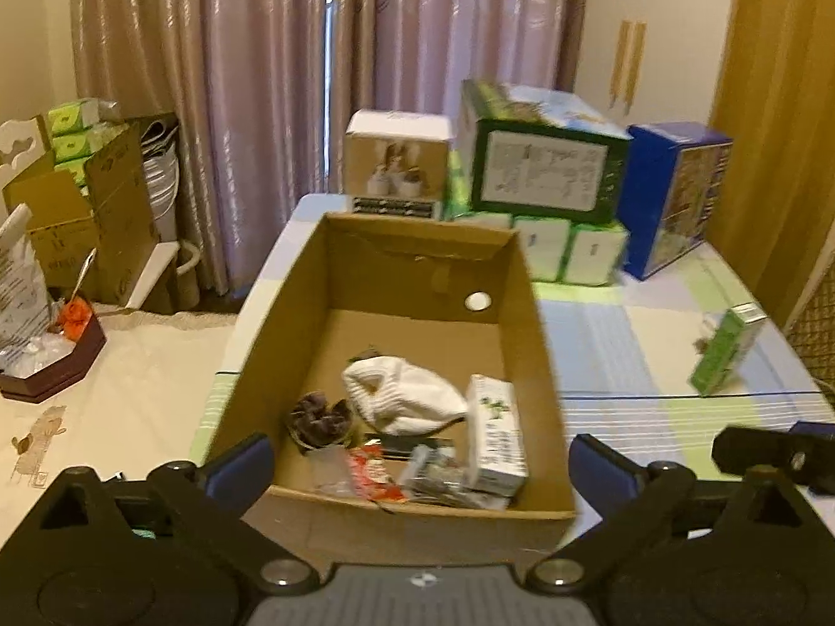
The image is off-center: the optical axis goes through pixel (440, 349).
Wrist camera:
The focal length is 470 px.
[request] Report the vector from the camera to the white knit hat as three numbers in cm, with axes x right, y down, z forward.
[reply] (-1.6, 6.6, 40.6)
